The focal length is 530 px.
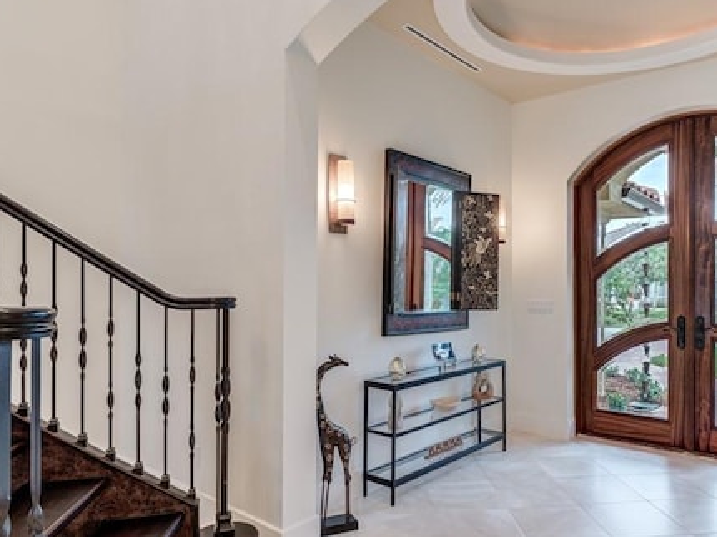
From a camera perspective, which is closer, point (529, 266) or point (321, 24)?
point (321, 24)

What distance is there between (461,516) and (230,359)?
5.10ft

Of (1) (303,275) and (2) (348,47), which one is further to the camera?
(2) (348,47)

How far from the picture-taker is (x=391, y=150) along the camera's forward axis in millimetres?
3592

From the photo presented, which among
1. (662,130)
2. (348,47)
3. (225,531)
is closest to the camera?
(225,531)

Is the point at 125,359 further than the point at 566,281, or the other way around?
the point at 566,281

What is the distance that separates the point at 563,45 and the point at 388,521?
3634 millimetres

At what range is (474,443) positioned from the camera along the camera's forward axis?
13.1 ft

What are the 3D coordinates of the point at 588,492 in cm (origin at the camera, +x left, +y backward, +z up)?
(-146, -316, -142)

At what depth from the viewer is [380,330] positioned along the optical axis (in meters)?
3.55

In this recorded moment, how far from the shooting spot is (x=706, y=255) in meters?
3.83

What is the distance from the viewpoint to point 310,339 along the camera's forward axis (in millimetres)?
2680

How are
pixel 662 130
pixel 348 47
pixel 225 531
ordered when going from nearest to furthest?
pixel 225 531
pixel 348 47
pixel 662 130

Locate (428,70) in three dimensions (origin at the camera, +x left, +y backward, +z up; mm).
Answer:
(-535, -3972, 1472)

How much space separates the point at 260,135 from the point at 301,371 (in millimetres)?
1180

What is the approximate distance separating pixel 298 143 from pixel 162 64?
129cm

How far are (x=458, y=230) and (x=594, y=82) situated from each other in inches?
67.6

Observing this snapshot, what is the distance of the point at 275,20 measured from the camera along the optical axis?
8.79 ft

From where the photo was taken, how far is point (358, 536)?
275 cm

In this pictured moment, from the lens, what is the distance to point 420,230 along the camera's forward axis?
3.80 m

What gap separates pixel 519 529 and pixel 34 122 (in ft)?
11.9

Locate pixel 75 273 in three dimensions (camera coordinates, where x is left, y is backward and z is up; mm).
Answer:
(1725, -3516, -38)

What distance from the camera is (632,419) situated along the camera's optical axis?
4162 millimetres
